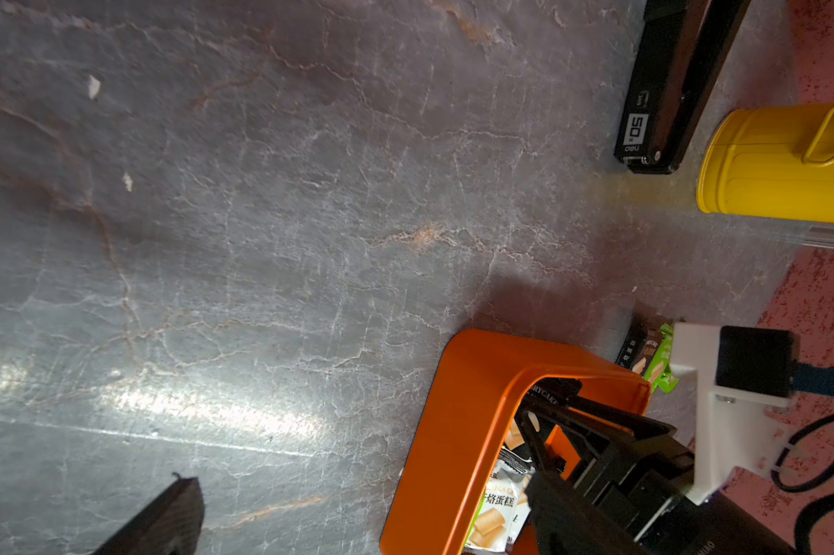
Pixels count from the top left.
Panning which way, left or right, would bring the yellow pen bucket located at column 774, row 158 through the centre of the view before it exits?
Right.

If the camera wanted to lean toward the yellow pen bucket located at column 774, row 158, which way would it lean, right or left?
Right.

